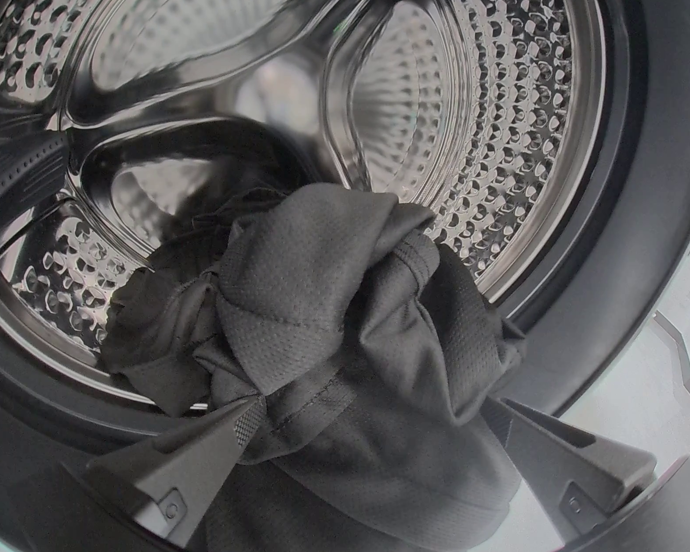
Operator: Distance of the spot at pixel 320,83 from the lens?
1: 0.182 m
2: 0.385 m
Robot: 1
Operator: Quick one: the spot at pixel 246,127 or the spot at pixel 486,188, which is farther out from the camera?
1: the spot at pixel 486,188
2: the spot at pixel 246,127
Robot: 1
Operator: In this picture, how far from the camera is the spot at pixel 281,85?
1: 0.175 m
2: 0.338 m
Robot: 1
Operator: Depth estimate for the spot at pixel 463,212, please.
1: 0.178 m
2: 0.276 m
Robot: 2
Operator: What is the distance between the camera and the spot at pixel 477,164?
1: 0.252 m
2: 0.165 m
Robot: 1
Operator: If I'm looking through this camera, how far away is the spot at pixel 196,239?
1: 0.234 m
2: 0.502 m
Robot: 1
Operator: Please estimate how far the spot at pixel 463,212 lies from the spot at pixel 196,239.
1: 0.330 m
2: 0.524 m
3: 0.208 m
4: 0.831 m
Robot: 1
